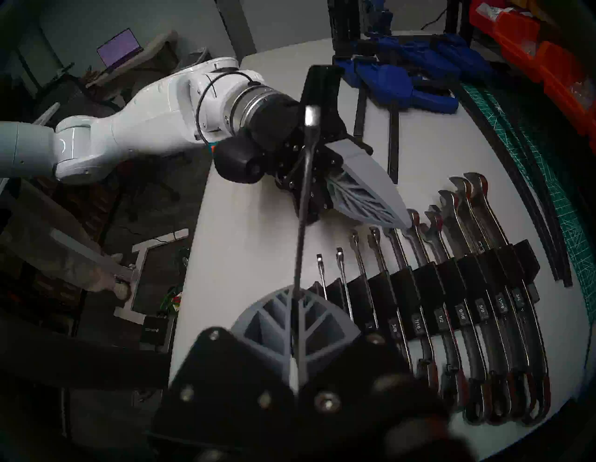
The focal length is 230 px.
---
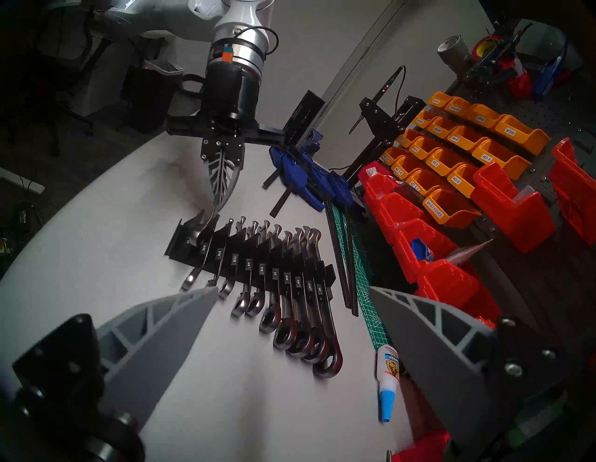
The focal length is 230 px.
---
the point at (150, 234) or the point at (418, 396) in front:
the point at (150, 234)
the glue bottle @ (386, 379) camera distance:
272 mm
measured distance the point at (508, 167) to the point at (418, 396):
446 mm
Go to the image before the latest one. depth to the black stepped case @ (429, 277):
169 mm
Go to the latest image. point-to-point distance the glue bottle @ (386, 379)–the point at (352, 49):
2456 mm
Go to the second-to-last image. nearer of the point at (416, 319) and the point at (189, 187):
the point at (416, 319)
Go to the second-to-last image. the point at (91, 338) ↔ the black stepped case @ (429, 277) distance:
1891 mm
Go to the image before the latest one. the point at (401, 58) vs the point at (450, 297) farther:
the point at (401, 58)
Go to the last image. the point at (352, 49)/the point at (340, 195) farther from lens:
the point at (352, 49)
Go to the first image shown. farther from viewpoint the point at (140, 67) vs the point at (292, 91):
the point at (140, 67)
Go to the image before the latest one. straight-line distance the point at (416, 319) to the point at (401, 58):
436 mm
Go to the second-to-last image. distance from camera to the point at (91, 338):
1210 mm
